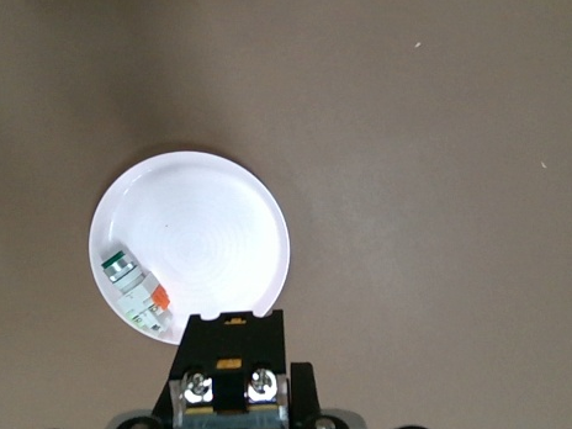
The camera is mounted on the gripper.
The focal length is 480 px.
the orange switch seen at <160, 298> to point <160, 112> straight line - 6.7 inches
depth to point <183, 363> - 4.9 inches
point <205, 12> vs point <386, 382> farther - point <386, 382>
